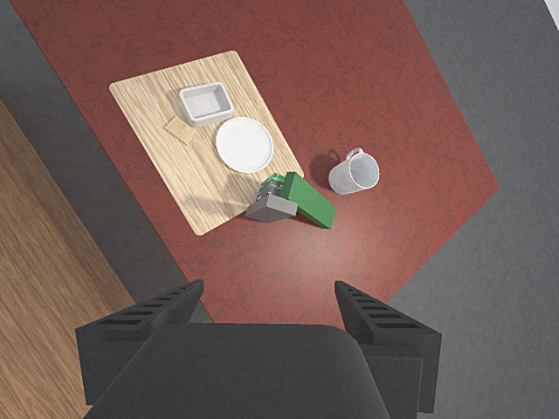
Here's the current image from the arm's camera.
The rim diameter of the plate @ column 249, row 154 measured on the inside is 5.6 inches.
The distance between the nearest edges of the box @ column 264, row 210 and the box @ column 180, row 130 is 8.1 inches.
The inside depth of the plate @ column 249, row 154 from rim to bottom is 0.4 inches.
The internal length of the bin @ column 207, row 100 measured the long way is 3.8 inches.
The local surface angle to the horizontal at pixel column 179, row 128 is 0 degrees.
